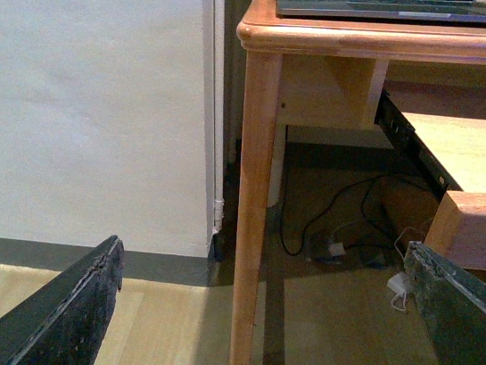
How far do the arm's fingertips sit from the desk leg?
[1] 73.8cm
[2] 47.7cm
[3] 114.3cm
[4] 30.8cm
4
